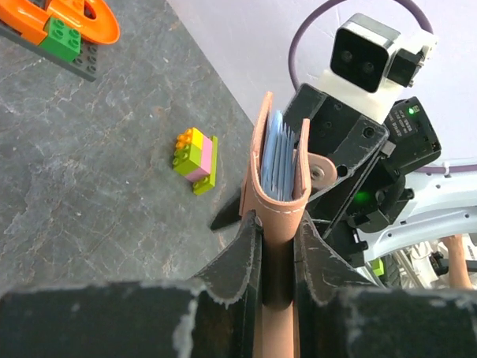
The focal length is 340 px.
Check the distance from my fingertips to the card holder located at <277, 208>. From the end effector fingertips to the card holder located at <277, 208> it is 1.8in.
